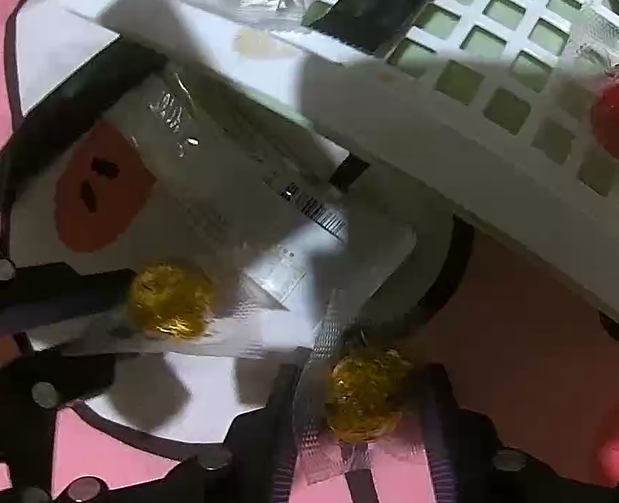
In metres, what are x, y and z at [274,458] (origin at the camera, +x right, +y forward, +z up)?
(-0.008, 0.086, -0.043)

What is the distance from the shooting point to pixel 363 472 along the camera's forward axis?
0.12 metres

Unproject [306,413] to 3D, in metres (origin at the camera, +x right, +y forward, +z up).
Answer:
(-0.001, 0.124, -0.048)

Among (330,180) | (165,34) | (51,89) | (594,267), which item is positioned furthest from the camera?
(51,89)

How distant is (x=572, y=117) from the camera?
105mm

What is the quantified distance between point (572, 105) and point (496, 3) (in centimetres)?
4.0

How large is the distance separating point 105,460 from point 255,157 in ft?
0.41

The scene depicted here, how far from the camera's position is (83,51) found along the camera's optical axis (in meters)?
0.15

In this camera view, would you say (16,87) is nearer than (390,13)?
No

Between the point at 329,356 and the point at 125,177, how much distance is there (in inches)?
3.67

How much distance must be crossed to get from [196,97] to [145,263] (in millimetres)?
58

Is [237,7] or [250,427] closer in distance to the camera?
[250,427]

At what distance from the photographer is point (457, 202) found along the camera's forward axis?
8.8 cm

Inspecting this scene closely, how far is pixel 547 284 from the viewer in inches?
4.57

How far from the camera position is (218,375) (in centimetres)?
13.6

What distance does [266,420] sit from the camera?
9.7cm

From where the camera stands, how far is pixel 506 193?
86 millimetres

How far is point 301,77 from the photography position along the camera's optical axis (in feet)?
0.32

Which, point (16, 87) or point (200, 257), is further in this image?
point (16, 87)

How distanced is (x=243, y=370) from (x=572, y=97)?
0.13 metres

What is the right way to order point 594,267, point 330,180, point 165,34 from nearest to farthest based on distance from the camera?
point 594,267 → point 165,34 → point 330,180

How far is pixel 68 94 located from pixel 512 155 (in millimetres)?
157

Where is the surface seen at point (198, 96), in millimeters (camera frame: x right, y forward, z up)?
(-38, 141, 53)
